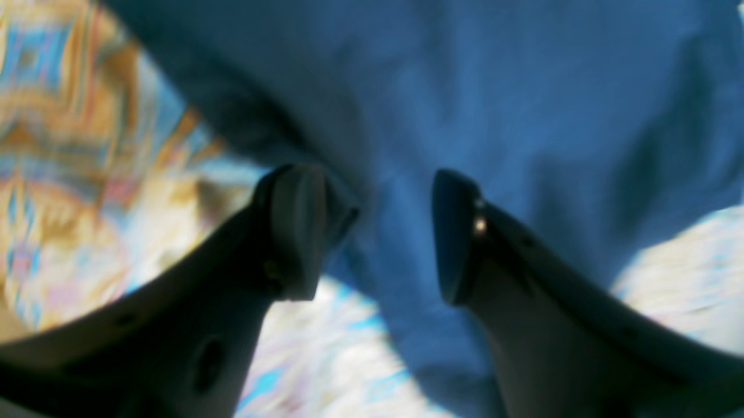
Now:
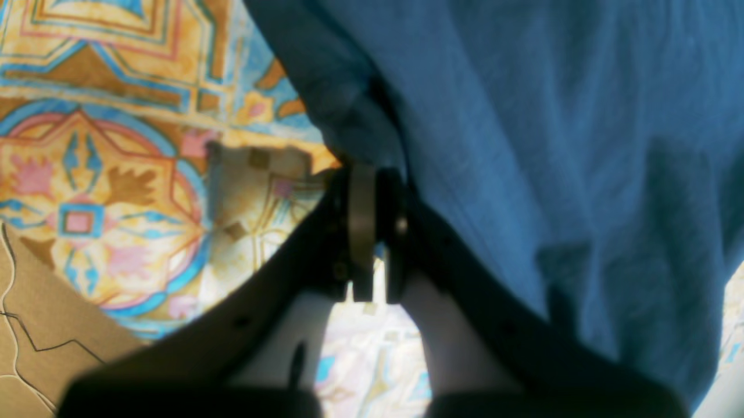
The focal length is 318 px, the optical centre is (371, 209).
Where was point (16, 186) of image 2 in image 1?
out of view
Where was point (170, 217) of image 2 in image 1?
[98, 257]
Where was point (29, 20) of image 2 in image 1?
out of view
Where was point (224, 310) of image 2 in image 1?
on the gripper
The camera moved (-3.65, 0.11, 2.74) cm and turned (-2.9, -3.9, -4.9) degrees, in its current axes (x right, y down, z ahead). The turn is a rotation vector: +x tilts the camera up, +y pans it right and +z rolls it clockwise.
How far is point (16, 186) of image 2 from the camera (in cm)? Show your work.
In image 1: out of view, so can't triangulate
Depth ≈ 11.0 cm
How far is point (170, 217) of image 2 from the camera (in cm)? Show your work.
In image 1: (98, 257)
Lens distortion: small
Corrected for the turn = (98, 257) rotated by (2.9, 3.9, 4.9) degrees = (132, 217)
Shift in x = 132 - 170 = -38 px
Pixels from centre = 132 - 371 = -239 px
Depth = (focal length · move right - pixels from centre · move ahead) / shift = (318 · (-3.65) - (-239) · 2.74) / (-38) = (-1160.7 - (-654.86)) / (-38) = -505.84 / (-38) = 13.3 cm
